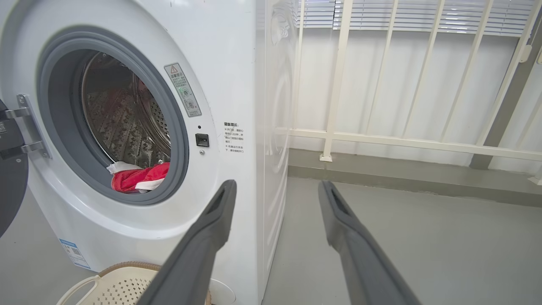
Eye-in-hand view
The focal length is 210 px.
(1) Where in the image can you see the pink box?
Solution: Not in this picture.
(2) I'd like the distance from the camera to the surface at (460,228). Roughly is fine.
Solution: Approx. 32 in.
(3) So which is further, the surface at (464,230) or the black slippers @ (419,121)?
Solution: Not found.
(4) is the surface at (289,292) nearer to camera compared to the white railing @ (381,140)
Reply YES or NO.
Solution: YES.
